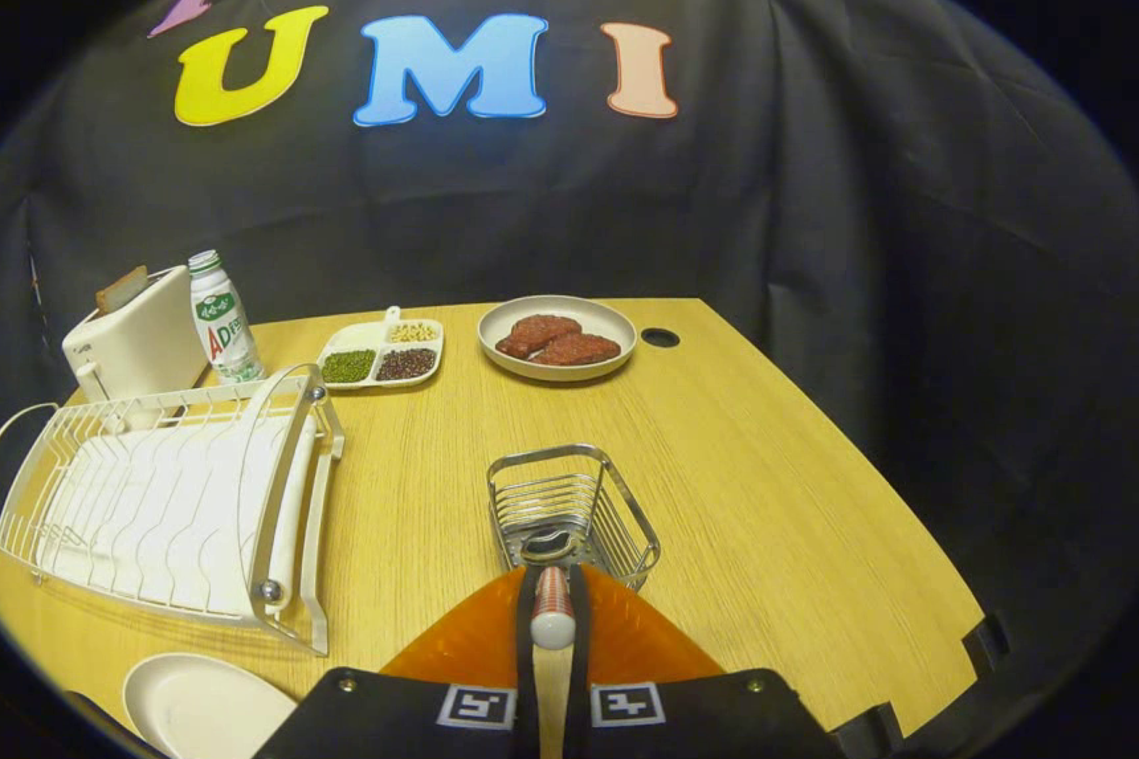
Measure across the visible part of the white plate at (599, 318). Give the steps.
True size ≈ 20.4 cm
Edge pixels: (480, 338), (636, 338)
Size in pixels = 636 - 480 = 156 px
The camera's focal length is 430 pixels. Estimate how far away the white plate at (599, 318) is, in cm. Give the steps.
Distance from the camera = focal length · true size / size in pixels = 430 · 20.4 / 156 = 56.2 cm
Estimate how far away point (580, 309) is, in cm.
61.0
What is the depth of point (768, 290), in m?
0.894
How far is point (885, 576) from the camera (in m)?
0.245
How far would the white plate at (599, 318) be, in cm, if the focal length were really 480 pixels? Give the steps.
Distance from the camera = focal length · true size / size in pixels = 480 · 20.4 / 156 = 62.8 cm
